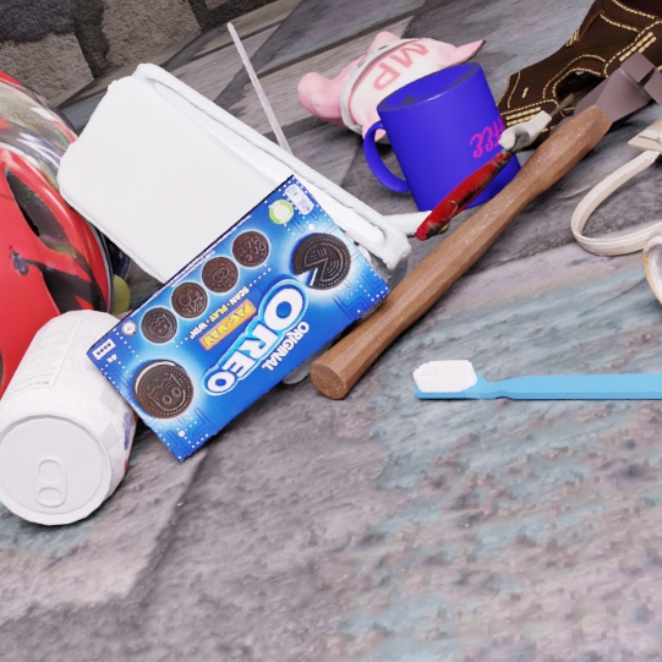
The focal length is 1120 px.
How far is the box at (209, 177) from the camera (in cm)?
68.2
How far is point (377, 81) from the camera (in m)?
1.01
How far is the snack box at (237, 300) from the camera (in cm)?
61.1
